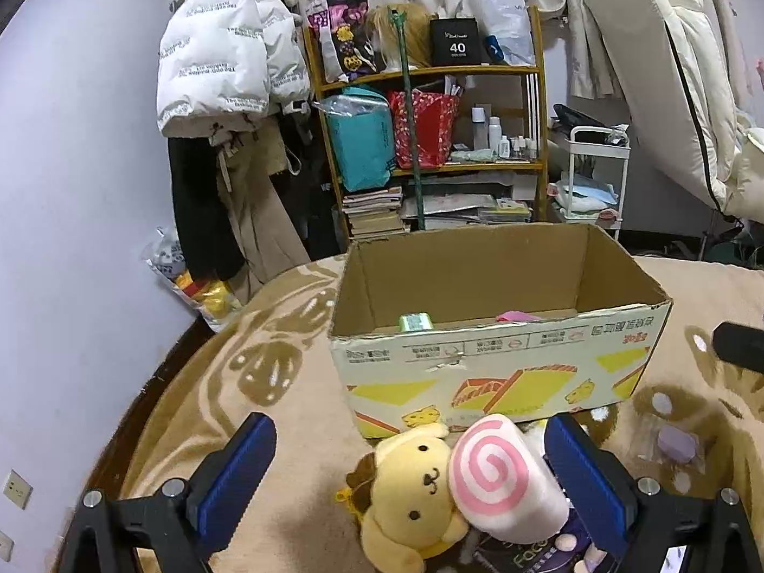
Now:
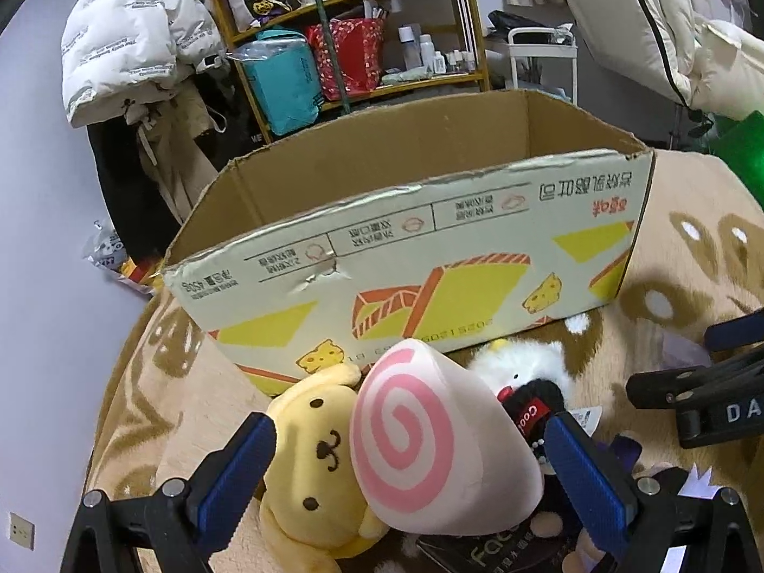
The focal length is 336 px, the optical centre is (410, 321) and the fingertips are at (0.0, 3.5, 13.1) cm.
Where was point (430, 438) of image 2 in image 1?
[513, 475]
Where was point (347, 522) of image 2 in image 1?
[436, 530]
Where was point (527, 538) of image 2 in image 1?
[552, 551]
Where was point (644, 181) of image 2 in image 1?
[661, 321]
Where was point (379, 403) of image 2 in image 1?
[476, 452]
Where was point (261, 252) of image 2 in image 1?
[417, 344]
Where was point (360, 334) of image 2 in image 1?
[456, 405]
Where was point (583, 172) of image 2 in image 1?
[622, 318]
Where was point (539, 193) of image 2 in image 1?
[592, 331]
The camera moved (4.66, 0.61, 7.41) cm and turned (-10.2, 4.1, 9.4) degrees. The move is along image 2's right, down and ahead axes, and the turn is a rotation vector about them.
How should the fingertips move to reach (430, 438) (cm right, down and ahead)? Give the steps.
In image 1: (513, 475)
Lens distortion: too large to triangulate
Depth ≈ 10.0 cm
Right of the camera ≈ 0.6 cm
Down from the camera ≈ 3.7 cm
From the fingertips = (right, down, depth) - fingertips = (0.6, 3.7, 10.0) - (0.0, 3.5, 13.1) = (0.6, 0.2, -3.1) cm
If I closed now, would that point be between the fingertips? maybe
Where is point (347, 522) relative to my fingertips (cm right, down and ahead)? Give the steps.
In image 1: (436, 530)
Lens distortion: too large to triangulate
Depth ≈ 11.9 cm
Right of the camera ≈ -2.6 cm
Down from the camera ≈ 8.4 cm
From the fingertips = (right, down, depth) - fingertips = (-2.6, 8.4, 11.9) - (0.0, 3.5, 13.1) = (-2.6, 4.9, -1.2) cm
If I closed now, would that point be between the fingertips? no
